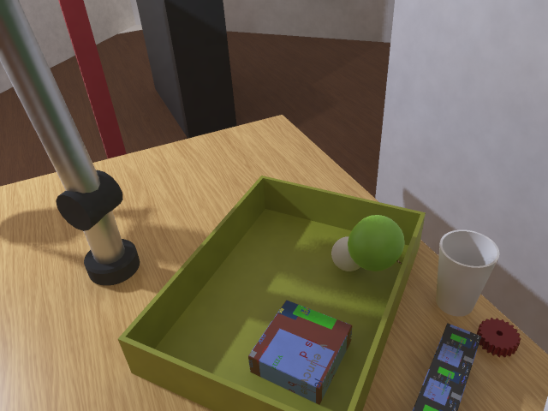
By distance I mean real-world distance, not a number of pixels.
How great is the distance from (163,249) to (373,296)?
14.68 inches

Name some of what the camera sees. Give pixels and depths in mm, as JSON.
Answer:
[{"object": "gear", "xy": [498, 337], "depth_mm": 631}, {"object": "cup", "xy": [461, 277], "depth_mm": 628}, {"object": "box", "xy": [300, 350], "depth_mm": 604}]

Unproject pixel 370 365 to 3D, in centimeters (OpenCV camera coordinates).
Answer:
(11.2, 18.5, 54.2)

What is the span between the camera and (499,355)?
2.049 ft

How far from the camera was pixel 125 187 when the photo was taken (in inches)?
39.34

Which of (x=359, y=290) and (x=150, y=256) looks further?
(x=150, y=256)

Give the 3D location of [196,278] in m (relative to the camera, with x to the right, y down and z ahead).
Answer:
(-0.120, 0.113, 0.725)

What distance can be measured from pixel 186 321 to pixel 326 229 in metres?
0.303

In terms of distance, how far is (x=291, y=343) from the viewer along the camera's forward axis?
2.011ft

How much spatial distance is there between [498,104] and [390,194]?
536 mm

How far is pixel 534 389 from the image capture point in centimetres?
58.8

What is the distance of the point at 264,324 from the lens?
68.7cm

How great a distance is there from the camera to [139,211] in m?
0.928

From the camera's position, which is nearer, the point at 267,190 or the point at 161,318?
the point at 161,318

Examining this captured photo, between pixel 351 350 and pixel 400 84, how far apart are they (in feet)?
2.856

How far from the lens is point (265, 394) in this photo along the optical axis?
59.8 cm

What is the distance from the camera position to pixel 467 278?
2.050 feet

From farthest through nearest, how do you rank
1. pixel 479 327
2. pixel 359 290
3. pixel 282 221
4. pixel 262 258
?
pixel 282 221, pixel 262 258, pixel 359 290, pixel 479 327
